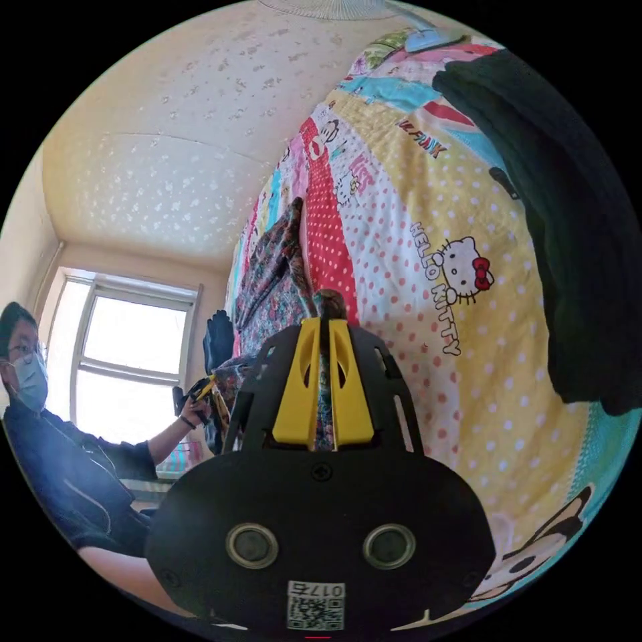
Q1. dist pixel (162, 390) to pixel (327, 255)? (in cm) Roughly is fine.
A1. about 197 centimetres

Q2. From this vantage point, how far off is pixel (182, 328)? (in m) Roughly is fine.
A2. about 1.62 metres

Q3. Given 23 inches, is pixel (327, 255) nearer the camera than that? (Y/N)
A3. Y

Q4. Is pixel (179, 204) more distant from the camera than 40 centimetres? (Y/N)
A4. Y

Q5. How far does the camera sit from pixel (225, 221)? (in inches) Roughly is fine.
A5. about 49 inches

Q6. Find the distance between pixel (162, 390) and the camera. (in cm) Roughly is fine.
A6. about 132 centimetres

